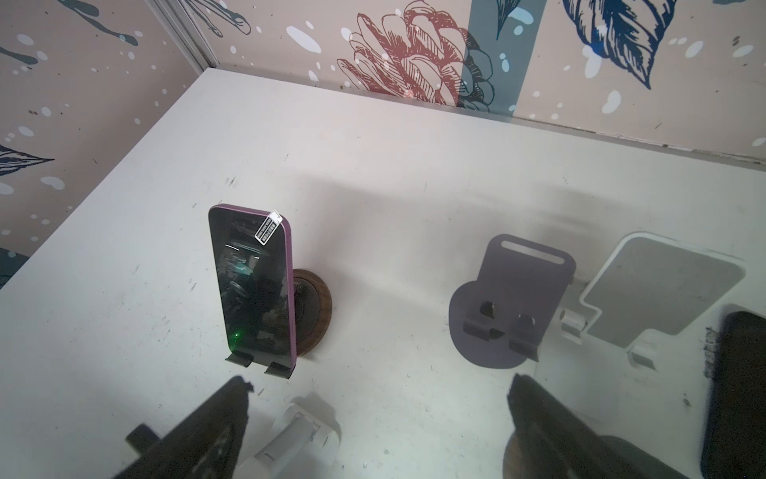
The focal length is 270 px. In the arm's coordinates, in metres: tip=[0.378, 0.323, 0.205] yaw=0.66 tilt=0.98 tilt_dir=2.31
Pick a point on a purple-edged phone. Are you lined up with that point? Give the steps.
Purple-edged phone: pixel (248, 233)
Where the gripper would land if it went straight down: (404, 394)
Offset right in the image ≈ -0.114 m
Offset up in the image ≈ 0.102 m
Image right, in the arm's axes = (cos(yaw), sin(yaw)) = (cos(0.66), sin(0.66)) = (0.790, 0.613)
Image up, in the arm's axes = (-sin(yaw), cos(yaw)) = (-0.613, 0.790)
Move = offset right × image right + offset up × image up = -0.114 × (0.790, 0.613) + 0.102 × (-0.613, 0.790) = (-0.153, 0.011) m
Goal = tip + move = (0.378, 0.323) + (-0.153, 0.011) = (0.225, 0.334) m
Distance to move = √((-0.153)² + 0.011²) = 0.153 m
Lined up (within 0.02 m)? 0.153 ≥ 0.02, so no
